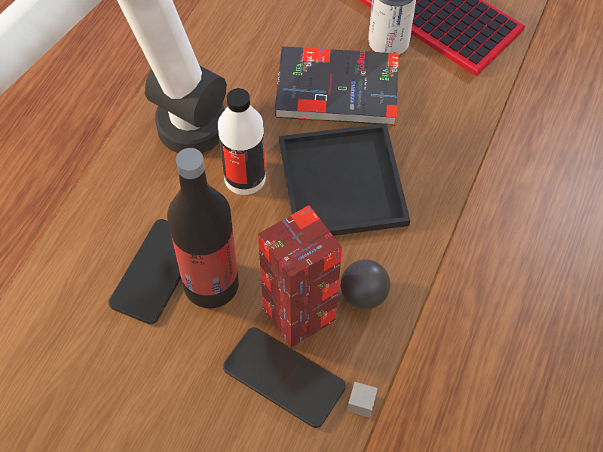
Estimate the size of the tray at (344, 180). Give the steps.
Real size ≈ 16.3 cm
Edge pixels: (287, 188), (398, 174)
Size in pixels = √((398 − 287)² + (188 − 174)²) = 112 px
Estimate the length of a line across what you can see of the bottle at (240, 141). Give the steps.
Real size ≈ 5.9 cm
Edge pixels: (220, 143), (263, 139)
Size in pixels = √((263 − 220)² + (143 − 139)²) = 43 px
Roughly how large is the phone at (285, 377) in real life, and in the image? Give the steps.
Real size ≈ 15.1 cm
Edge pixels: (235, 346), (333, 407)
Size in pixels = √((333 − 235)² + (407 − 346)²) = 115 px
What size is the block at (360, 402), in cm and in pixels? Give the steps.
Real size ≈ 3.7 cm
Edge pixels: (358, 413), (366, 385)
Size in pixels = √((366 − 358)² + (413 − 385)²) = 29 px
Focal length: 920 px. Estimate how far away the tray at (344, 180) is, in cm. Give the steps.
Distance = focal length × real size ÷ size in pixels = 920 × 16.3 ÷ 112 = 133.9 cm
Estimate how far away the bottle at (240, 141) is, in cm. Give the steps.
Distance = focal length × real size ÷ size in pixels = 920 × 5.9 ÷ 43 = 126.2 cm
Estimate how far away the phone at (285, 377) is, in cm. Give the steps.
Distance = focal length × real size ÷ size in pixels = 920 × 15.1 ÷ 115 = 120.8 cm
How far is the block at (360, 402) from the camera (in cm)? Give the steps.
Distance = focal length × real size ÷ size in pixels = 920 × 3.7 ÷ 29 = 117.4 cm
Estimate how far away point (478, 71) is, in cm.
144.7
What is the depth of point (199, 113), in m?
1.296
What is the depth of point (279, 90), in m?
1.413
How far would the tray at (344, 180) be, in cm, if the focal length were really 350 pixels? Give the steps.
Distance = focal length × real size ÷ size in pixels = 350 × 16.3 ÷ 112 = 50.9 cm
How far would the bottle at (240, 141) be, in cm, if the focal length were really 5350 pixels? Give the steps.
Distance = focal length × real size ÷ size in pixels = 5350 × 5.9 ÷ 43 = 734.1 cm
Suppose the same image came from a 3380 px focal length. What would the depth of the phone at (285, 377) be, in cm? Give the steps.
Distance = focal length × real size ÷ size in pixels = 3380 × 15.1 ÷ 115 = 443.8 cm
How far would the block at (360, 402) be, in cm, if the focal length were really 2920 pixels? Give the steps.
Distance = focal length × real size ÷ size in pixels = 2920 × 3.7 ÷ 29 = 372.6 cm
